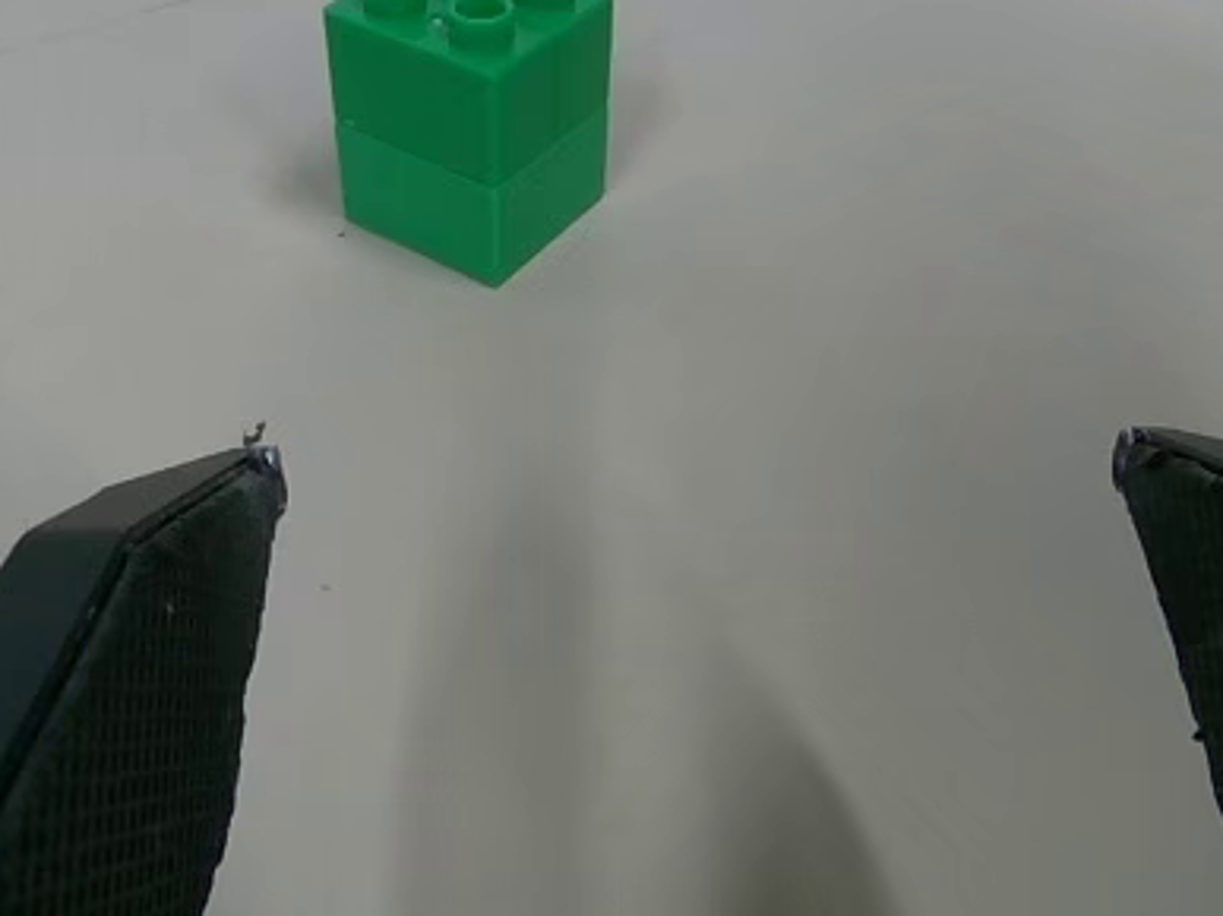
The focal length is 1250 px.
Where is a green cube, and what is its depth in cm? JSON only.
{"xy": [462, 52], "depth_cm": 18.9}
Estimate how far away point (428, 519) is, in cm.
17.7
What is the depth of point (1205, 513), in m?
0.09
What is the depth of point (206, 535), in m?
0.09
